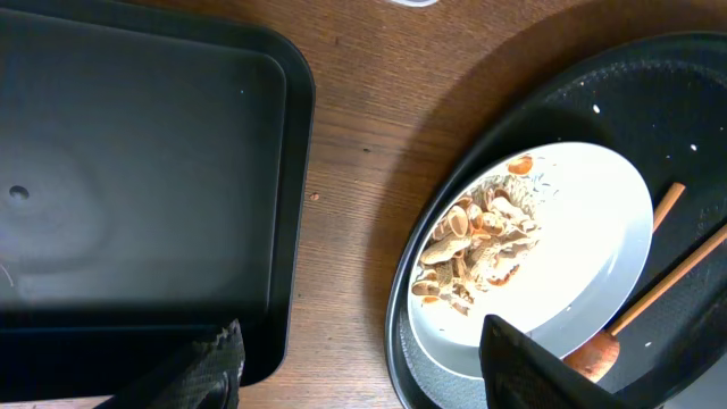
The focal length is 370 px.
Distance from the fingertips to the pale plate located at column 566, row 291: 25.7 cm.
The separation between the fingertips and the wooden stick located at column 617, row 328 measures 32.7 cm.
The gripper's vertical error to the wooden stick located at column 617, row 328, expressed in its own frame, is 16.7 cm down.
